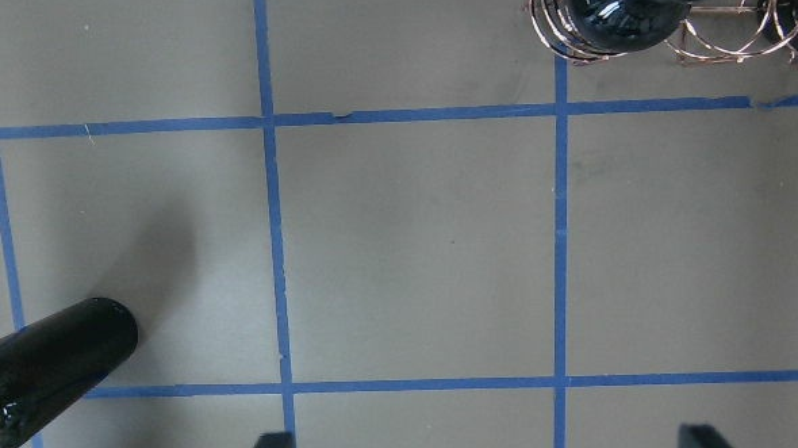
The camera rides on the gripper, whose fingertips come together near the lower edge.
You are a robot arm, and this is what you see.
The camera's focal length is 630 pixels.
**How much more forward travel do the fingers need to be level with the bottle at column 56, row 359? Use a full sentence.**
The along-axis distance from the fingertips to the bottle at column 56, row 359 works out to 28.8 cm.

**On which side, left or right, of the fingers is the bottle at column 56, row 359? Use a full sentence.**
Measured against the claw, the bottle at column 56, row 359 lies left.

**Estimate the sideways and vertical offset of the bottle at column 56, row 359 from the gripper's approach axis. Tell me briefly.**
The gripper should go 28.9 cm left and 8.3 cm down.

